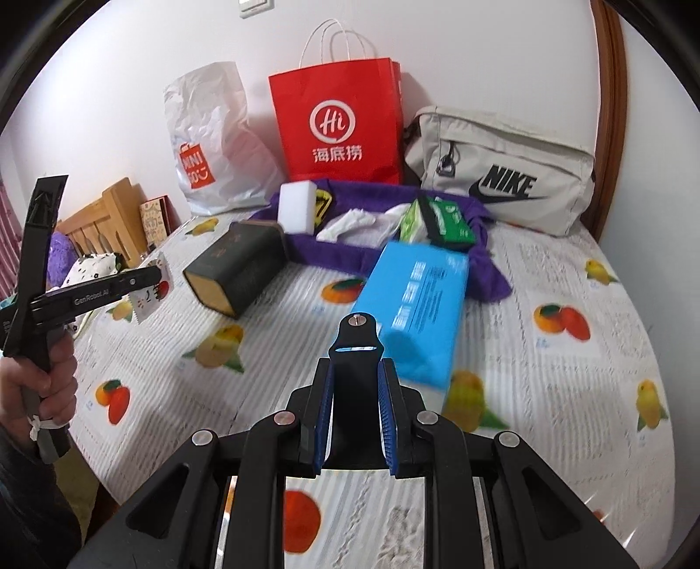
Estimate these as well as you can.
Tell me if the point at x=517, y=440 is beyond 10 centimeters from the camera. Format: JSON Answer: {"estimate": false}
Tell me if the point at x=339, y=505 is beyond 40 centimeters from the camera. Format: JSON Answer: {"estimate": false}
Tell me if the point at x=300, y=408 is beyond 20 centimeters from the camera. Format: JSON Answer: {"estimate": false}
